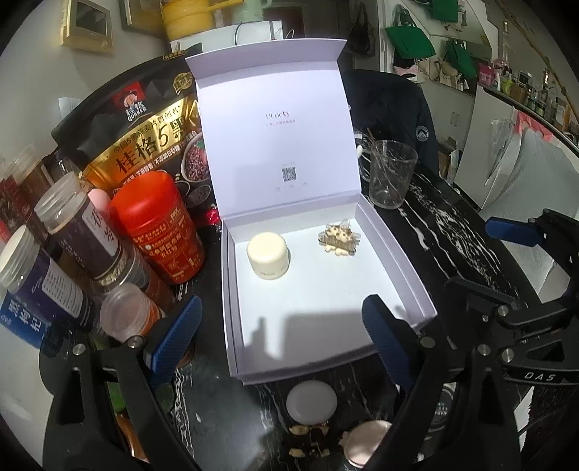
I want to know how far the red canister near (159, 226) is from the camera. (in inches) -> The red canister near (159, 226) is at a depth of 9.4 inches.
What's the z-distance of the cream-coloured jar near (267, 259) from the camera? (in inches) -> The distance from the camera to the cream-coloured jar near (267, 259) is 10.9 inches.
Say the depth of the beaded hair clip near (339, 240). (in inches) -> The depth of the beaded hair clip near (339, 240) is 11.8 inches.
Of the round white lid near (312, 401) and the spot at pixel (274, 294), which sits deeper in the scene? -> Of the round white lid near (312, 401) and the spot at pixel (274, 294), the one sitting further away is the spot at pixel (274, 294).
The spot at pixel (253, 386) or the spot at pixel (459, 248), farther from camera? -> Comparing how far the spot at pixel (253, 386) and the spot at pixel (459, 248) are from the camera, the farther is the spot at pixel (459, 248).
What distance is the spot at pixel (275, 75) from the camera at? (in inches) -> By my estimate, the spot at pixel (275, 75) is 10.7 inches from the camera.
